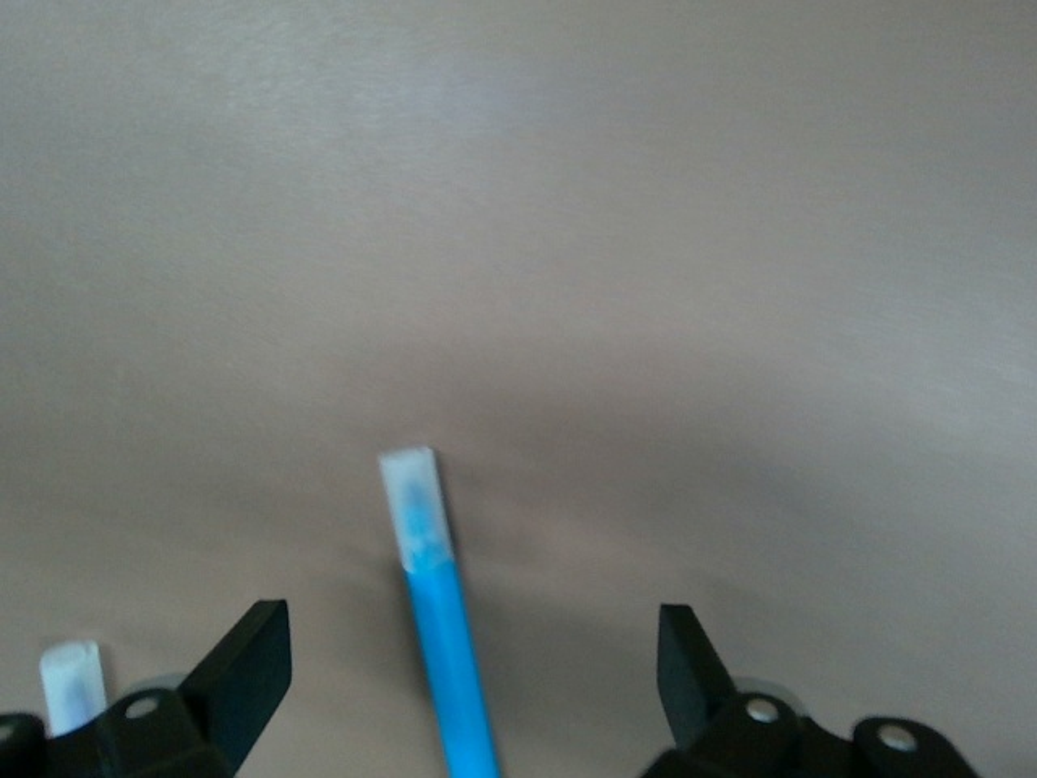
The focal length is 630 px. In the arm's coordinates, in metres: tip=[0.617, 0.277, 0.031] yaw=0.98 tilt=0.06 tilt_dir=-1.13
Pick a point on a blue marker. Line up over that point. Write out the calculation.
Blue marker: at (441, 641)
Going straight down, the gripper lands at: (490, 563)
Gap right in the picture ≈ -0.014 m
Gap up in the picture ≈ -0.022 m
Picture right, in the arm's axes = (cos(yaw), sin(yaw)) = (cos(0.98), sin(0.98)) = (0.557, 0.830)
Picture up, in the arm's axes = (-sin(yaw), cos(yaw)) = (-0.830, 0.557)
Move = gap right · picture right + gap up · picture up = -0.014 · (0.557, 0.830) + (-0.022) · (-0.830, 0.557) = (0.010, -0.024) m
Goal = tip + move = (0.617, 0.277) + (0.010, -0.024) = (0.627, 0.253) m
Length of the move = √(0.010² + (-0.024)²) = 0.026 m
Lined up to begin with (within 0.02 m)? 0.026 ≥ 0.02, so no
